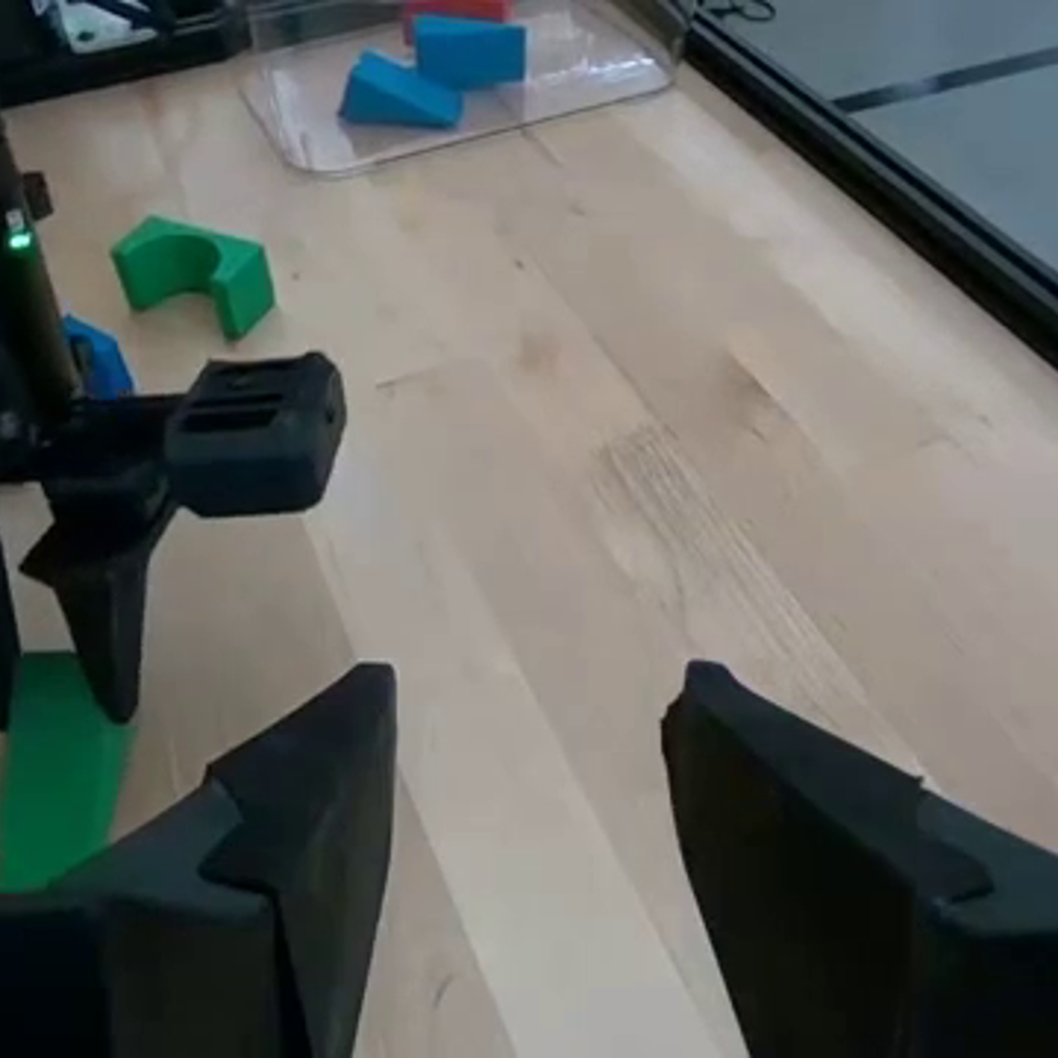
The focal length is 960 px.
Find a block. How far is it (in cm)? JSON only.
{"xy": [174, 260], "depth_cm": 40.9}
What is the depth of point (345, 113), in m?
0.511
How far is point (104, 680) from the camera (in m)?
0.258
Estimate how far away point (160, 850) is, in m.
0.062
